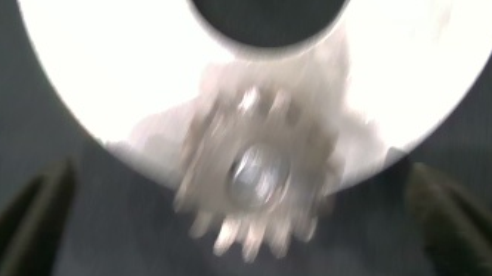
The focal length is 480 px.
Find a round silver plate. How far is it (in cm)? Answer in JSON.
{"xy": [138, 59], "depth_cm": 13.8}
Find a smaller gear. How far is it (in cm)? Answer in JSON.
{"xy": [259, 167], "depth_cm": 10.9}
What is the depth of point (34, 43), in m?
0.138
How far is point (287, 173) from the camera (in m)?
0.111
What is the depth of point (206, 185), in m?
0.111
